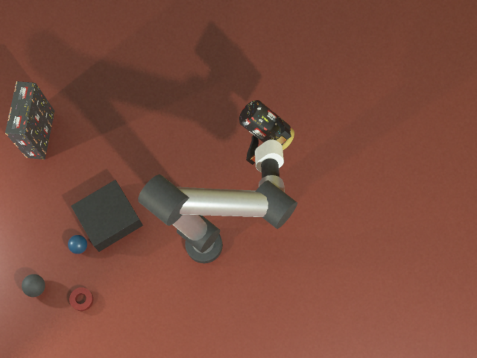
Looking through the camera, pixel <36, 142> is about 254 cm away.
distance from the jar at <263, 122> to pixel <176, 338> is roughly 68 cm
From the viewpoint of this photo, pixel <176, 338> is 243 cm away.
